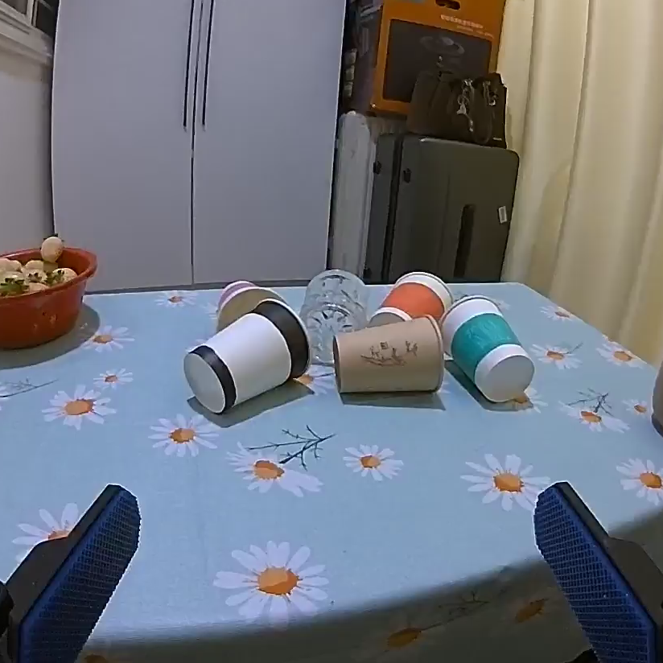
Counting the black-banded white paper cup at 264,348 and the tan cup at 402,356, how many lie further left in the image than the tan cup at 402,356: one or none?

One.

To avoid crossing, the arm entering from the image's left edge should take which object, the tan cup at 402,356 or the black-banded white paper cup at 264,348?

The black-banded white paper cup.

